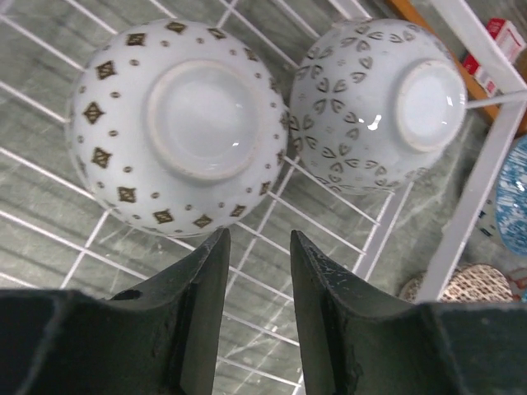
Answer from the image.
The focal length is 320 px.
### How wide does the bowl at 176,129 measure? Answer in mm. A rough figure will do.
99 millimeters

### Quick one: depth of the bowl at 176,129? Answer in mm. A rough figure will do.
127 millimeters

